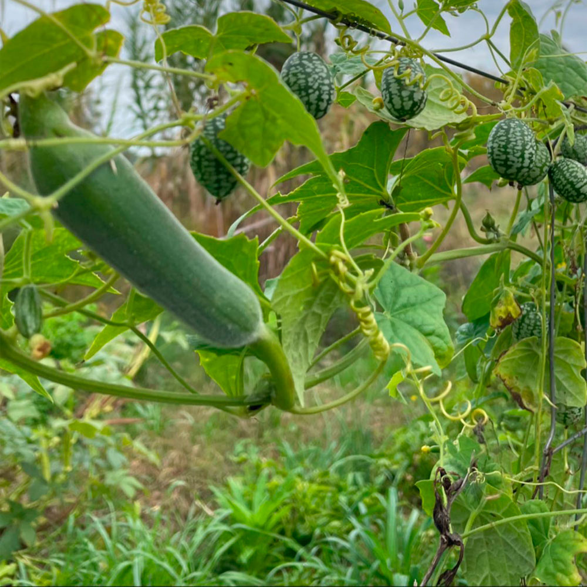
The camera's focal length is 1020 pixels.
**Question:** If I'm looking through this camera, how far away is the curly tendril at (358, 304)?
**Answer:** Around 44.3cm

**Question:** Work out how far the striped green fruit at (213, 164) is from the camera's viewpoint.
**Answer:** Around 39.5cm

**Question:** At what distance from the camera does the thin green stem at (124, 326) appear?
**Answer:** Around 44.3cm

